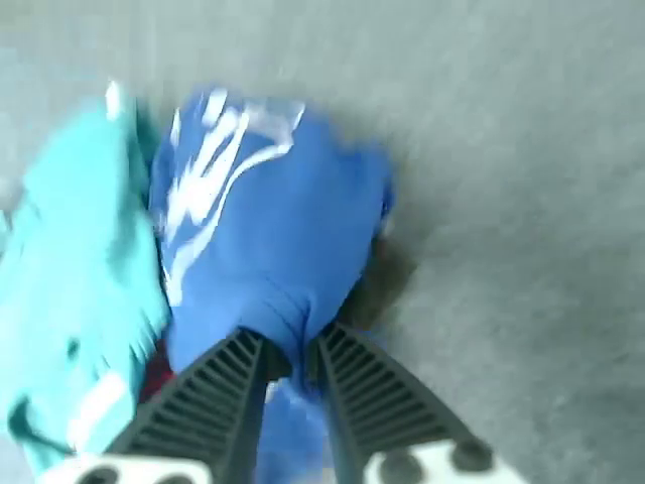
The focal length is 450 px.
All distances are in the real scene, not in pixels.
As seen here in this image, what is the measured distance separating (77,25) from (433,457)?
447mm

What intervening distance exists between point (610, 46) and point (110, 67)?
36.5 cm

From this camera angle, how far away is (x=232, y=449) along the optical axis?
0.080 metres

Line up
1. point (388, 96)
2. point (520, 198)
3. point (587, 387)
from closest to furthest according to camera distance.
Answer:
1. point (587, 387)
2. point (520, 198)
3. point (388, 96)

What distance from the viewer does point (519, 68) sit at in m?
0.296

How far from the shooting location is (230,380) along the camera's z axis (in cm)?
10.0

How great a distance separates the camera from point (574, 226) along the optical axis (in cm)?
27.0

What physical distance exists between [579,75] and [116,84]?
0.338 m

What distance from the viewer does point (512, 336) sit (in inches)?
10.42

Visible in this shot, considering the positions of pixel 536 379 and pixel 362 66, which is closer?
pixel 536 379

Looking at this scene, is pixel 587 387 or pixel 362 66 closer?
pixel 587 387

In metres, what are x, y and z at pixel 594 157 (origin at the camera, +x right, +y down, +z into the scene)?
(0.165, -0.051, 0.275)

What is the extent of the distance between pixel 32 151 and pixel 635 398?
452 mm

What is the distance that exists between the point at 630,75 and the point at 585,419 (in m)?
0.208

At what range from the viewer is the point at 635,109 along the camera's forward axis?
0.276m

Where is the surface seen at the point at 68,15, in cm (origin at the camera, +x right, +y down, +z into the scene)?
(-22.0, -19.8, 39.5)

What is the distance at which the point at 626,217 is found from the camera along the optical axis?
0.265 m

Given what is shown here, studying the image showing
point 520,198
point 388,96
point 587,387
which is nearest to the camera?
point 587,387

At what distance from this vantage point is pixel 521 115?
0.290 m

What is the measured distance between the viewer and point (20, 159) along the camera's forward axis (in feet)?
1.223

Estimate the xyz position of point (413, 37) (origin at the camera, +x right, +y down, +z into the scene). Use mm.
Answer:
(65, -143, 318)

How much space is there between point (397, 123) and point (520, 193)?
0.090 meters

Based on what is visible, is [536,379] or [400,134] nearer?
[536,379]
